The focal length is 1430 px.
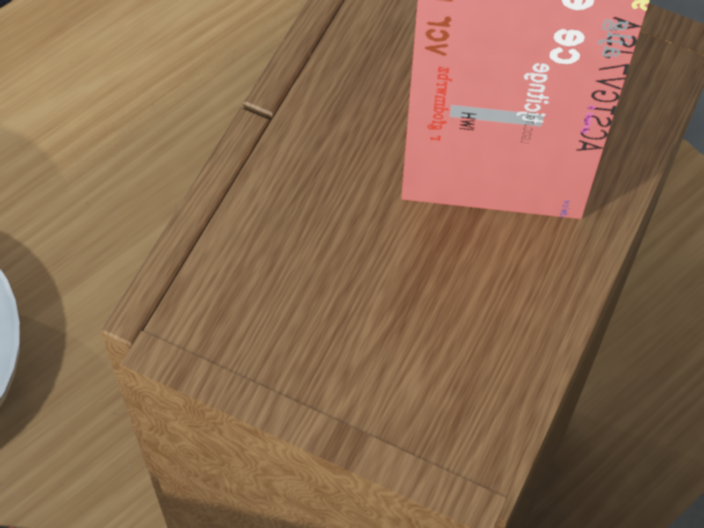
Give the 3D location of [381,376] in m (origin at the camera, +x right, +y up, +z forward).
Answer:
(0.011, -0.043, 0.542)

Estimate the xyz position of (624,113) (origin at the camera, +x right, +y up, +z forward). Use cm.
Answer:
(11.4, 6.3, 59.9)

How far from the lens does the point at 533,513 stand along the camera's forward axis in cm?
98.8

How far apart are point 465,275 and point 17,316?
0.495 m

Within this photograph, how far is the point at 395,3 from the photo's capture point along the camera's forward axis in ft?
2.048

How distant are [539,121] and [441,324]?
0.090m

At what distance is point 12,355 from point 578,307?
0.515 m

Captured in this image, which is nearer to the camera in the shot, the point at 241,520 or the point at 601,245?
the point at 601,245

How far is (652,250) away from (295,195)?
1.853ft

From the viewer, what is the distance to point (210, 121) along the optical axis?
113.4 cm

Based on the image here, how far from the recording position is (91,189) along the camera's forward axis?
1.104 meters

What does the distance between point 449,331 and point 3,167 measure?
0.648m

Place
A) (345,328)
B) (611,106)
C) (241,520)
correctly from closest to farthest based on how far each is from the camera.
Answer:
(611,106) < (345,328) < (241,520)

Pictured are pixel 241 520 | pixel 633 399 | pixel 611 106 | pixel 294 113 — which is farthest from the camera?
pixel 633 399

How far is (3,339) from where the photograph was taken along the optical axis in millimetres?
1008

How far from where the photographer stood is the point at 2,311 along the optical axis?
3.311 ft

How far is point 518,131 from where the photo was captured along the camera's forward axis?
1.720 feet

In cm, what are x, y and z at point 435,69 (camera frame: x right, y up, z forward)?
(2.9, 6.8, 49.6)

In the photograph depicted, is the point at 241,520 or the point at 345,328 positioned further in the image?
the point at 241,520

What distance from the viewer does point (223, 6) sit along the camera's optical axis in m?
1.187

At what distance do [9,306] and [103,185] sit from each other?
0.150 m

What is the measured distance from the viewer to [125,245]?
1.081 metres

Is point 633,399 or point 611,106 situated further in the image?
point 633,399
